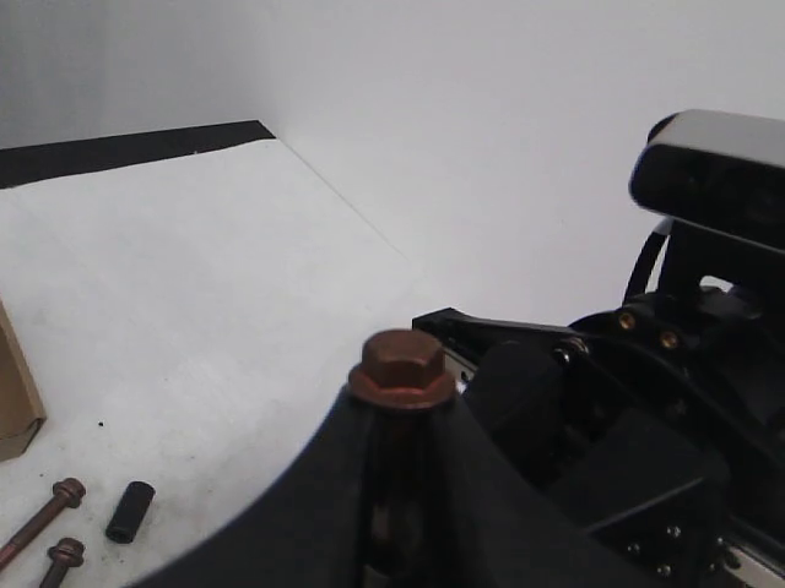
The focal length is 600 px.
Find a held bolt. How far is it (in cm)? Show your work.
Location: (404, 365)
Edge pixels: (353, 369), (447, 369)
Apparent size = 447 − 353 = 94 px
Actual size ≈ 1.7 cm
Distance = focal length × actual size / apparent size = 600 × 1.7 / 94 = 10.9 cm
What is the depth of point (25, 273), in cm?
47.0
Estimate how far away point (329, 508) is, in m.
0.074
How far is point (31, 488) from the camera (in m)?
0.370
